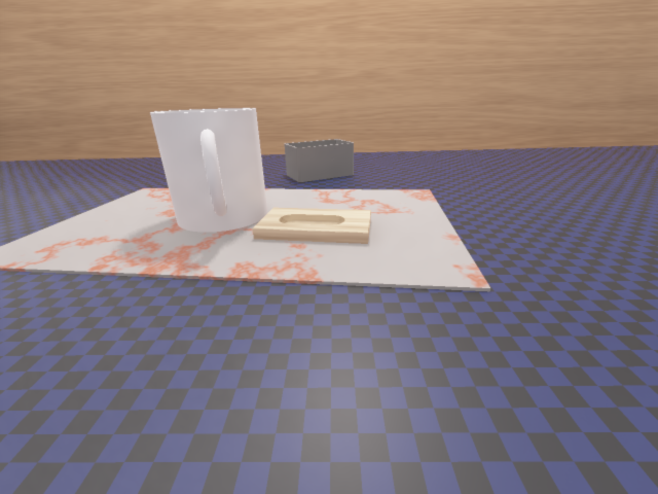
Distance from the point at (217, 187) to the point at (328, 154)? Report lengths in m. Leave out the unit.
0.251

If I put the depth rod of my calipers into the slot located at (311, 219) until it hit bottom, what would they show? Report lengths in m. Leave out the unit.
0.007

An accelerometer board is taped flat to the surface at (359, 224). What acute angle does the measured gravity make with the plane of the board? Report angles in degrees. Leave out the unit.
90

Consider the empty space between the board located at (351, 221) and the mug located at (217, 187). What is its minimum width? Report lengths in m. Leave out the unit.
0.009

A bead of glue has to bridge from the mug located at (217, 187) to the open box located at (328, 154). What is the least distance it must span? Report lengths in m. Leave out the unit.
0.113

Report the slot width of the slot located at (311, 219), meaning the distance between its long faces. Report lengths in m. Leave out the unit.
0.025

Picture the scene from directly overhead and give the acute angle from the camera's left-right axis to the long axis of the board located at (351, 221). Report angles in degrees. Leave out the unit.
9

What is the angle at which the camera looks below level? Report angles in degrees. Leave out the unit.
25

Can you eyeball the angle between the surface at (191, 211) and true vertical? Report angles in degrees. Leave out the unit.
0

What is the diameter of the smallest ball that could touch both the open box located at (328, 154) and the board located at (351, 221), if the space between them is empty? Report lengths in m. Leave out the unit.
0.151

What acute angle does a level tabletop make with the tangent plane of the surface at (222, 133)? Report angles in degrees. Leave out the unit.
90

